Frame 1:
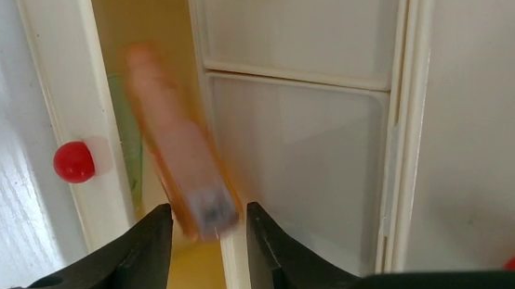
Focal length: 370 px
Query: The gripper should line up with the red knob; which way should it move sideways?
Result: left
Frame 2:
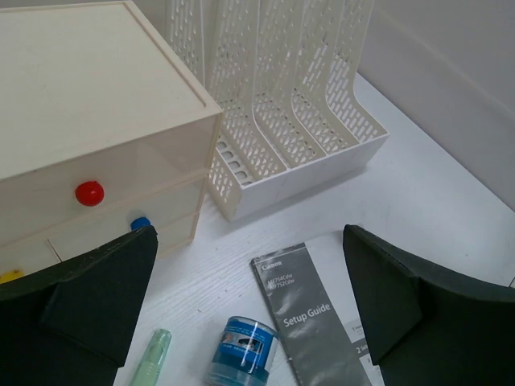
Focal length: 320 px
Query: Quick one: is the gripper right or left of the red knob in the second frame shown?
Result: right
